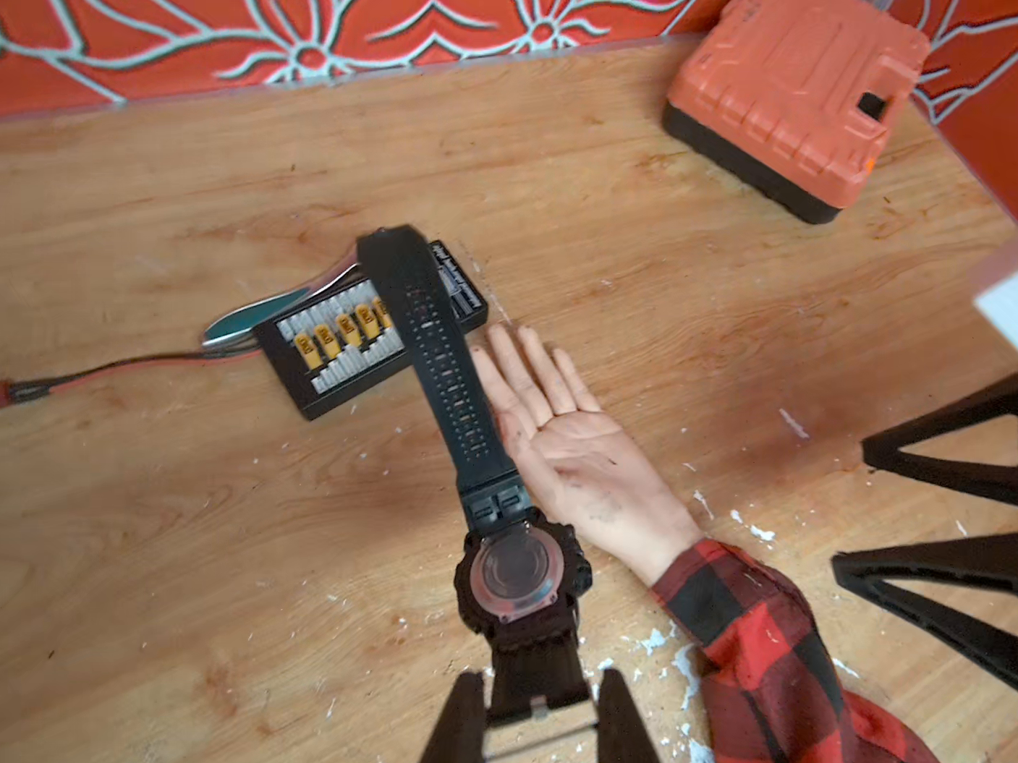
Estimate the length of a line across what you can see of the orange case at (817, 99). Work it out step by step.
Physical size ≈ 18.2 cm
Endpoints: (705, 39), (887, 137)
Size in pixels = √((887 - 705)² + (137 - 39)²) = 207 px
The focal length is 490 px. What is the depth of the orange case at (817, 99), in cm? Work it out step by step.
Distance from the camera = focal length · physical size / size in pixels = 490 · 18.2 / 207 = 43.1 cm
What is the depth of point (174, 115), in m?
0.398
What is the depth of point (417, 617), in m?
0.285
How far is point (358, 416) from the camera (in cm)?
32.5
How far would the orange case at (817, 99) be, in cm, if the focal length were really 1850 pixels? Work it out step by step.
Distance from the camera = focal length · physical size / size in pixels = 1850 · 18.2 / 207 = 162.7 cm
